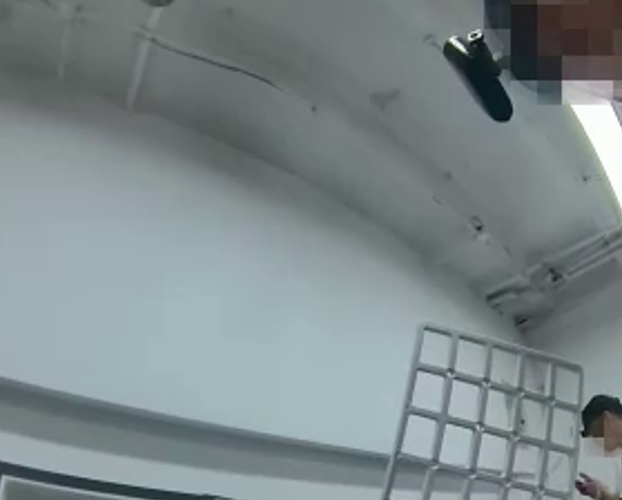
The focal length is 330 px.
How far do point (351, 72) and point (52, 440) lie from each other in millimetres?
2165

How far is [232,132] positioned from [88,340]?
142.7cm

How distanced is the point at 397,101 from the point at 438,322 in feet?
4.49

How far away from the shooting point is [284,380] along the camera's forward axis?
1.26 meters

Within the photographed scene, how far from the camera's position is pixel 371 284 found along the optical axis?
1961 millimetres

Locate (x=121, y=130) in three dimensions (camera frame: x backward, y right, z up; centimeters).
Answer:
(-159.1, -90.4, 64.5)

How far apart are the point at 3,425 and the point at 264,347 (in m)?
0.99

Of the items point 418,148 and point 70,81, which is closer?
point 70,81

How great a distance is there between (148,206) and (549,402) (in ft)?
4.92

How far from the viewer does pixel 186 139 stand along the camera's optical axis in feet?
5.92

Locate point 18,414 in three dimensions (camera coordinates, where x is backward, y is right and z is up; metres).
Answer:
(-0.733, -0.916, -0.442)

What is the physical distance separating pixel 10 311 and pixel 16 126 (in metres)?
0.97

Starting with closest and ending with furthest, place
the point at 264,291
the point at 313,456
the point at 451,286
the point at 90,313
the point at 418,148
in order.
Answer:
the point at 90,313 < the point at 313,456 < the point at 264,291 < the point at 418,148 < the point at 451,286

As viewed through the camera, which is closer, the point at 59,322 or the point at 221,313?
the point at 59,322

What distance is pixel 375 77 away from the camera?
1.91 m

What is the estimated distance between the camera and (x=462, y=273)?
273.2 cm

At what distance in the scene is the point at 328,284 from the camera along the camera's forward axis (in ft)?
5.72

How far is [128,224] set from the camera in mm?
1291

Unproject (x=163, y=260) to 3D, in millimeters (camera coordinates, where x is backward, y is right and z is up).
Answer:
(-1282, -575, -17)

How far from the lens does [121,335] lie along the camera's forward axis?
1.00 metres

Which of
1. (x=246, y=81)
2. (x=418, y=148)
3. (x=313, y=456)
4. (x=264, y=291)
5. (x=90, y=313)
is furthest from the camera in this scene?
(x=418, y=148)

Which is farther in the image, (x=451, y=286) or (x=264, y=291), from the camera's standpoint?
(x=451, y=286)

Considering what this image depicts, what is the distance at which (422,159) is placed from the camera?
2.24 meters
